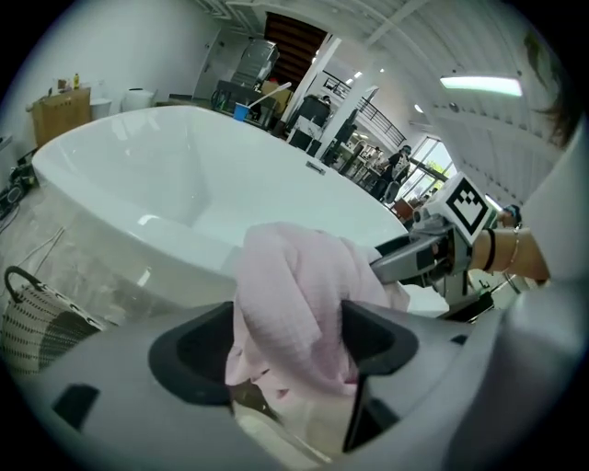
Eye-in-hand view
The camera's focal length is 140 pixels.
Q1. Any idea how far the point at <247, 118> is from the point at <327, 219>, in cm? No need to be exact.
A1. 257

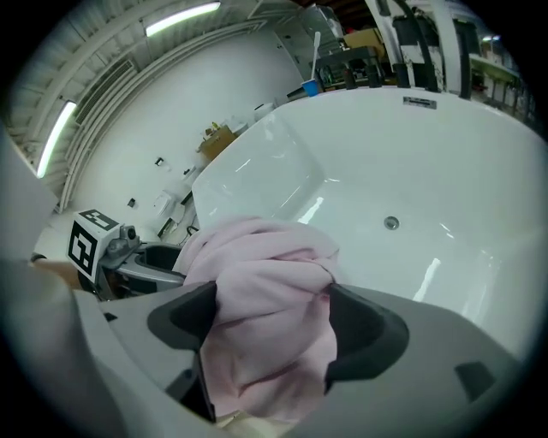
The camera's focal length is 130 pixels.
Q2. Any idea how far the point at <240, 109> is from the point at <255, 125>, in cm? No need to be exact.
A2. 275

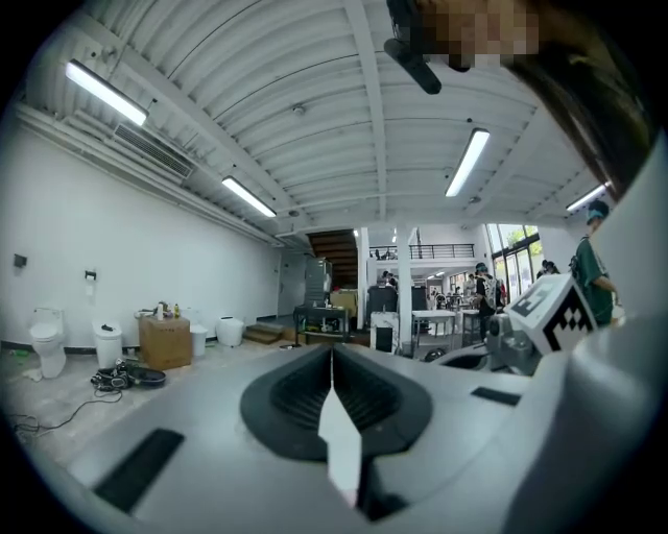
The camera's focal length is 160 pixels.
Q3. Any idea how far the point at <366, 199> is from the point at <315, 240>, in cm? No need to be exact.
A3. 189

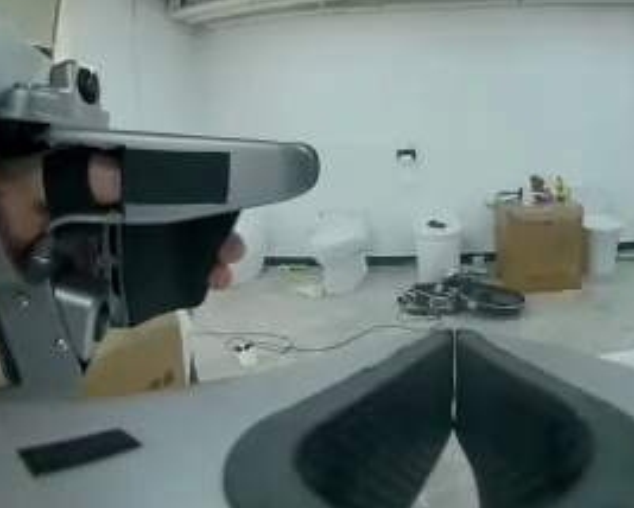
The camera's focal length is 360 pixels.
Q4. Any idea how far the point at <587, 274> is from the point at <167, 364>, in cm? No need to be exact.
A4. 279

